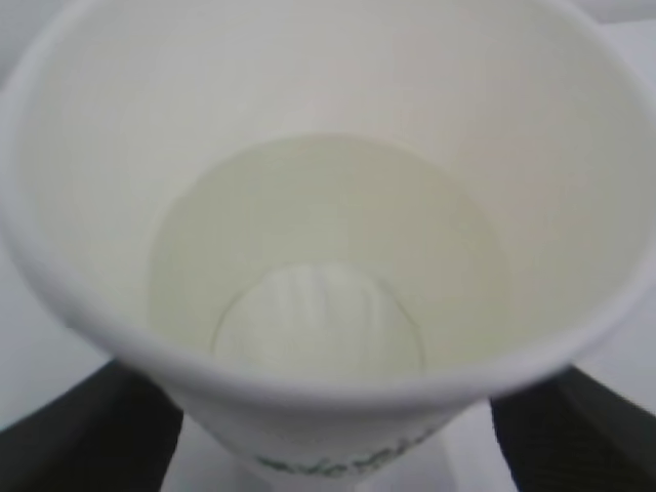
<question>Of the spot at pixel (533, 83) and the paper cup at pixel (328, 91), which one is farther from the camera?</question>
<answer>paper cup at pixel (328, 91)</answer>
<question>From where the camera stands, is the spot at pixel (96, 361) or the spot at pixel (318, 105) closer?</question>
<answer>spot at pixel (318, 105)</answer>
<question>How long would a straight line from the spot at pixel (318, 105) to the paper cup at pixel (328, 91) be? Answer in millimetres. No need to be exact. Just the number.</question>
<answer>4</answer>
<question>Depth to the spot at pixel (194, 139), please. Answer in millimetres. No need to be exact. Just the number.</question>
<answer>108</answer>
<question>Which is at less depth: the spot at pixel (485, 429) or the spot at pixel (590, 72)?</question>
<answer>spot at pixel (590, 72)</answer>
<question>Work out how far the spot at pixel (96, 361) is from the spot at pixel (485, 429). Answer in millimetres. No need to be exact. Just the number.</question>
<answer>123</answer>
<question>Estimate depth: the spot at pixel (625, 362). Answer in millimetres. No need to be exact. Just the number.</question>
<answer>170</answer>
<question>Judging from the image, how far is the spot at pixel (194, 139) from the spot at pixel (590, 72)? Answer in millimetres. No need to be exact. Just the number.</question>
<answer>75</answer>
